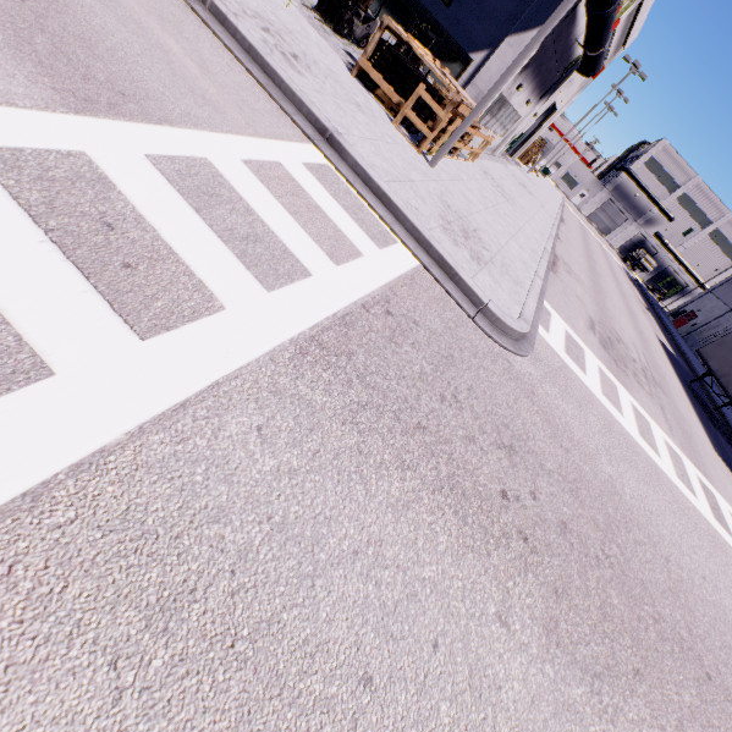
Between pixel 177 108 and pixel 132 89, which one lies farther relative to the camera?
pixel 177 108

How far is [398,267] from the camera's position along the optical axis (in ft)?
20.7

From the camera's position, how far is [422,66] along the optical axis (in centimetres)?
1595

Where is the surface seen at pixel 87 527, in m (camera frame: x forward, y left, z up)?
(2.04, 1.43, -0.83)

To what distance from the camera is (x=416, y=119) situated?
34.3 feet

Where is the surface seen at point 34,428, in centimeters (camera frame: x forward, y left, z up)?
(213, 178, -33)

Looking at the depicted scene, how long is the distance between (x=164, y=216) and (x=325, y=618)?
3568mm

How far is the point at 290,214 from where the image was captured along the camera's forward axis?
506 cm

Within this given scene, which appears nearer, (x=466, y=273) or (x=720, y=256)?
(x=466, y=273)

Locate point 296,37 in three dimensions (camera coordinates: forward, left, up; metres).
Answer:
(9.46, 1.71, 8.08)

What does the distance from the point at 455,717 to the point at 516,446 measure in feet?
10.9

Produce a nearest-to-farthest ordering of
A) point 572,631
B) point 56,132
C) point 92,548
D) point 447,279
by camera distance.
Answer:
point 92,548, point 56,132, point 572,631, point 447,279

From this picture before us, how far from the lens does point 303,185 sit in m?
5.79

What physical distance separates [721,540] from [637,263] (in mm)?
65061

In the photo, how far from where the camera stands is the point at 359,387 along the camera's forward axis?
13.1 feet

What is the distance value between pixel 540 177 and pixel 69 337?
53.3 metres

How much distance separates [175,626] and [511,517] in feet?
11.6

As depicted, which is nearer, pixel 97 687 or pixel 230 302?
pixel 97 687

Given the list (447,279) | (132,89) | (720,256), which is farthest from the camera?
(720,256)

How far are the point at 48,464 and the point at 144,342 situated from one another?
100cm

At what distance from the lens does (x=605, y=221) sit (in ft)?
230

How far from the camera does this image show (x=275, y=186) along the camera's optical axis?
524cm

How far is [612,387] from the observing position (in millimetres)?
10777
